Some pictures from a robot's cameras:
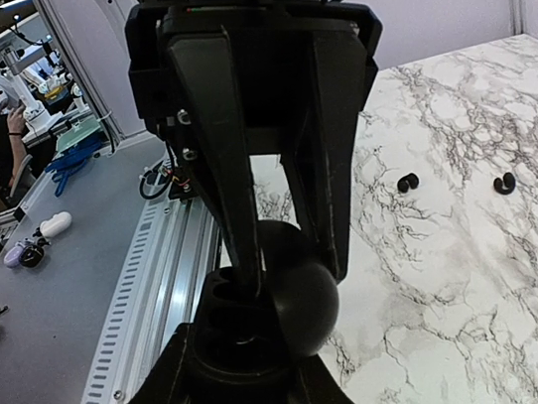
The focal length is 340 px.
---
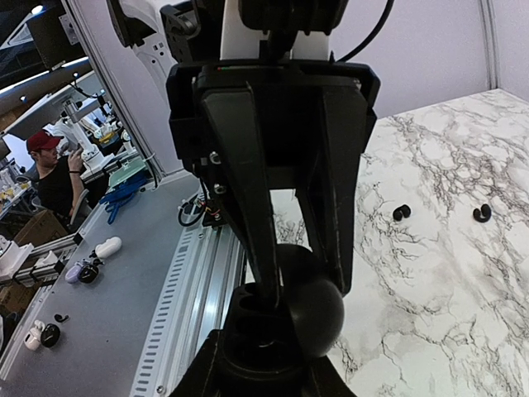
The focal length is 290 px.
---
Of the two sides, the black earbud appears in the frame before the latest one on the right.
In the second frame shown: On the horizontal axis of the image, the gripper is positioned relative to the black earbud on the left.
